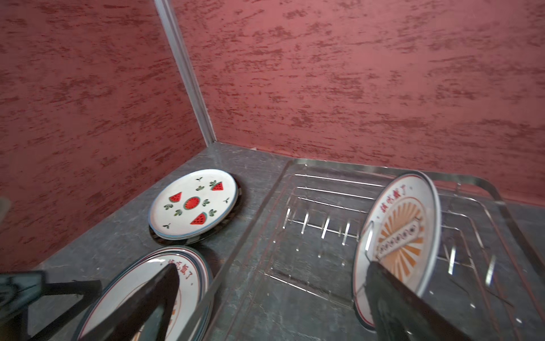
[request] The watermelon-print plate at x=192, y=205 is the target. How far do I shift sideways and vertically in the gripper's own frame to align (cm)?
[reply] left by 18.2 centimetres and down by 20.1 centimetres
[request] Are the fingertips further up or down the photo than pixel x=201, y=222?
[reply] down
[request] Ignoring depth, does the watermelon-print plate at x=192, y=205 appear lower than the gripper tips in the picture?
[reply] no
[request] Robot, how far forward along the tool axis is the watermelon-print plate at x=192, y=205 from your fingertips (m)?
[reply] approx. 0.314 metres
